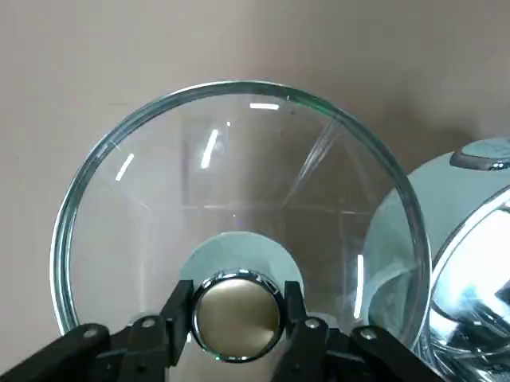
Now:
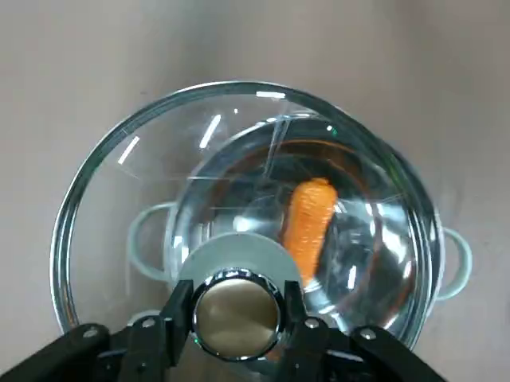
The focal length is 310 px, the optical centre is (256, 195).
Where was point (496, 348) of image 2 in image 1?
out of view
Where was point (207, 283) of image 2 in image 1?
moved
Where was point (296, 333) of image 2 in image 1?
on the gripper
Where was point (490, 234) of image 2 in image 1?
out of view
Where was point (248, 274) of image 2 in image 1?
moved
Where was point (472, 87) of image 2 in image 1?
out of view
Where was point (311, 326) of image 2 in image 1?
on the gripper
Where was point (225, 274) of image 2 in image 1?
moved
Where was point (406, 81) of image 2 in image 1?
out of view
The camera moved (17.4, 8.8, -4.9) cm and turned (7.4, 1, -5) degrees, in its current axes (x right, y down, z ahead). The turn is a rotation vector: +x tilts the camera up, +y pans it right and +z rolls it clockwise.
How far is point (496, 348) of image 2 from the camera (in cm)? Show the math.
In image 1: out of view, so can't triangulate
Depth by eye ≈ 42.2 cm
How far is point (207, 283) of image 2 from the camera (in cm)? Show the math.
In image 1: it moved, so can't triangulate
Depth by eye ≈ 13.1 cm
